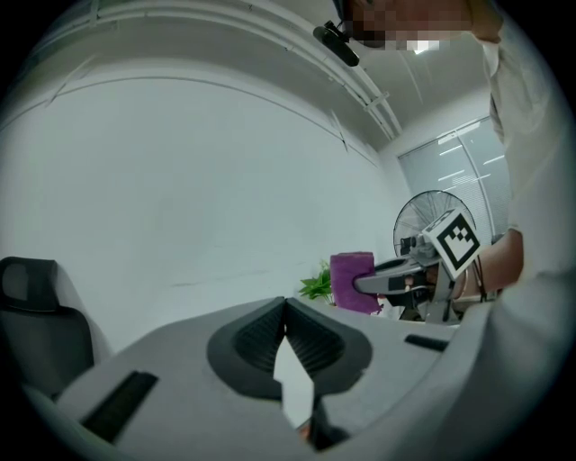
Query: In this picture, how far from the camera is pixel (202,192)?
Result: Maybe 17.0 in.
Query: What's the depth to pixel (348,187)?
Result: I'd estimate 39.8 in.
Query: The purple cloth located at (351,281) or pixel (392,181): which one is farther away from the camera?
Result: Probably pixel (392,181).
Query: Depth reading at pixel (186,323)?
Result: Estimated at 2.2 in.
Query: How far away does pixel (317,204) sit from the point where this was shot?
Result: Somewhere near 29.2 in.
